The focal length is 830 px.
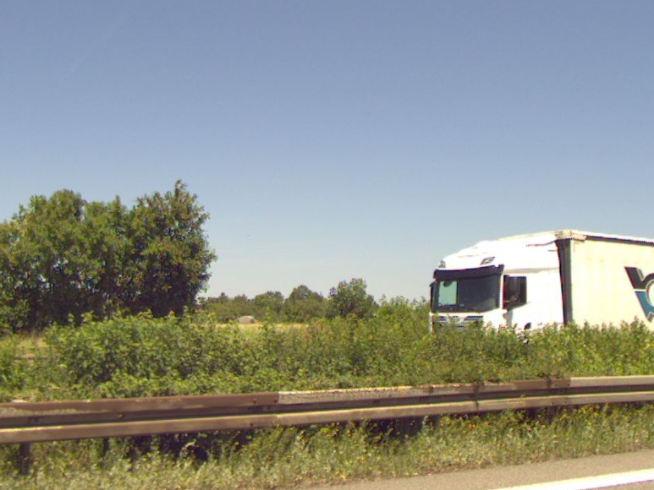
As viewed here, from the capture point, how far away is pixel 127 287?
161 ft

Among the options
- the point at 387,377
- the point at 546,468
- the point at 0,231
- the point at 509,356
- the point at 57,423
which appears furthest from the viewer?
the point at 0,231

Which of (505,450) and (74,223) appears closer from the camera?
(505,450)

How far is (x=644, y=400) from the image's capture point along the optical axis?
10882 millimetres

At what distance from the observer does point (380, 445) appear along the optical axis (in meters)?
7.87

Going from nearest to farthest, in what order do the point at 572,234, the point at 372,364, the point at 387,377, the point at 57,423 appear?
the point at 57,423 < the point at 387,377 < the point at 372,364 < the point at 572,234

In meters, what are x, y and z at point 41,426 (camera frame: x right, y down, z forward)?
(-2.16, 1.31, 6.03)

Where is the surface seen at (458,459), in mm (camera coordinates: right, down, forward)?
(1218, 1960, 8015)

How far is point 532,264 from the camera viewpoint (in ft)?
75.2

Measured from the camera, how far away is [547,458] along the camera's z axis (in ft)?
27.2

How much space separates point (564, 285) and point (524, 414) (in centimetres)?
1450

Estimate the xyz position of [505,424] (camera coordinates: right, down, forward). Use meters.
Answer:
(1.86, 1.84, 9.06)

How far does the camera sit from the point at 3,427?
19.0 feet

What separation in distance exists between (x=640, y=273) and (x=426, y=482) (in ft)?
66.9

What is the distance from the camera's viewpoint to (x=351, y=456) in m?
7.32

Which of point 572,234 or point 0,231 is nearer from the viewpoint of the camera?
point 0,231

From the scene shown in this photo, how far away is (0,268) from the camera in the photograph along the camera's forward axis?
58.8 feet

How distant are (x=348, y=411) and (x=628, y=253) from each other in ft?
63.5

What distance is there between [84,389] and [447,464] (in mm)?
3416

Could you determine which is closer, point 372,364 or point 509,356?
point 372,364

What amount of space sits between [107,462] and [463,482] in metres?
2.94

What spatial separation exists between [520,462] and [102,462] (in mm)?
3867

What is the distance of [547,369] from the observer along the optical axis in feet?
32.0
